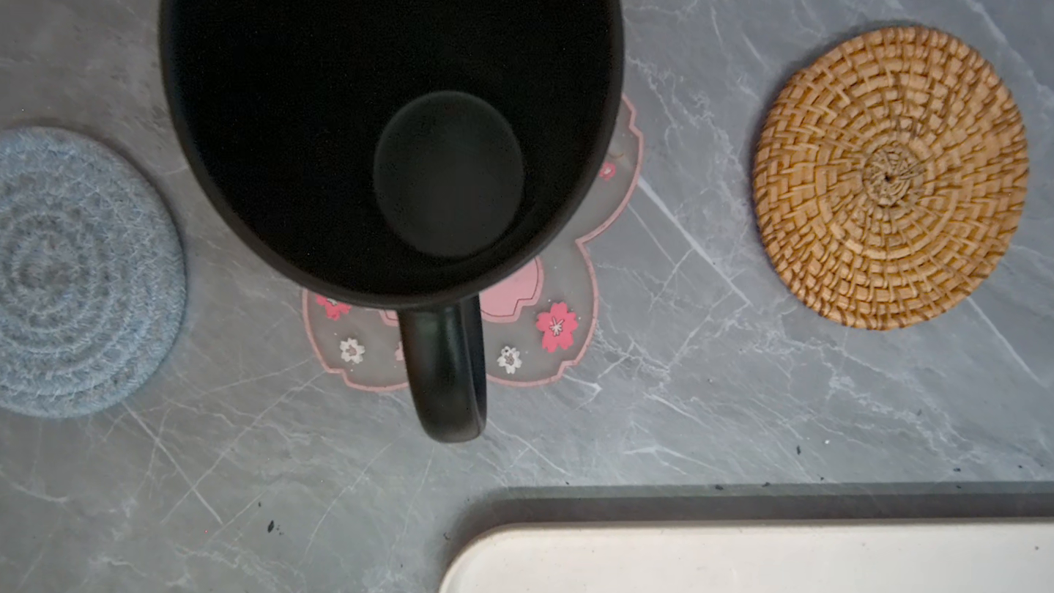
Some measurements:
<question>What's the minimum gripper opening that fits around the knitted coaster at x=889, y=155?</question>
<answer>~108mm</answer>
<question>Is the knitted coaster at x=889, y=155 or is the black cup the farther one from the camera?</question>
<answer>The knitted coaster</answer>
<question>What's the straight distance from the black cup at x=396, y=70 over to the knitted coaster at x=889, y=155?</question>
<answer>~189mm</answer>
